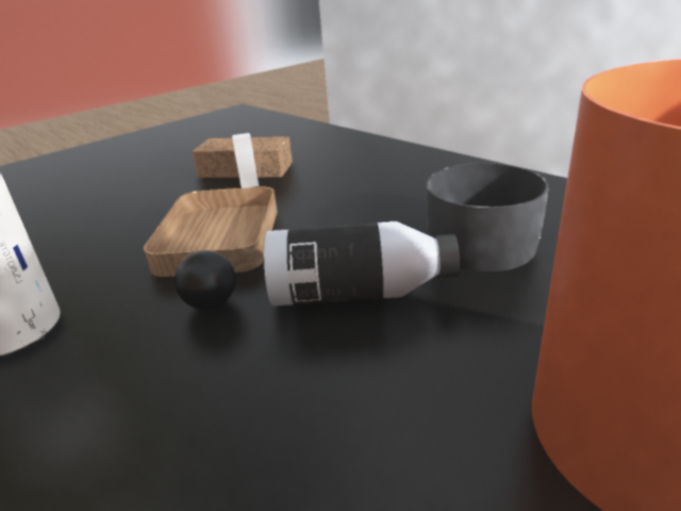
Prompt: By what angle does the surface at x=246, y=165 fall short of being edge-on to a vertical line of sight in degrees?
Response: about 0 deg

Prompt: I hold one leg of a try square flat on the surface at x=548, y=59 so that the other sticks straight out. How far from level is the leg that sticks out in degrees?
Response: about 0 deg

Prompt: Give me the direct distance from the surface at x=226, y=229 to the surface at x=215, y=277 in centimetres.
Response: about 14.1 centimetres

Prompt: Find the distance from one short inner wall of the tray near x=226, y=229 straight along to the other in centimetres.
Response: about 12.7 centimetres

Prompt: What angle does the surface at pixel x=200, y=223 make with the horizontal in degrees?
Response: about 0 deg

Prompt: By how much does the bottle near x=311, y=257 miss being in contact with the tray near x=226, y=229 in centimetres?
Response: about 3.1 centimetres

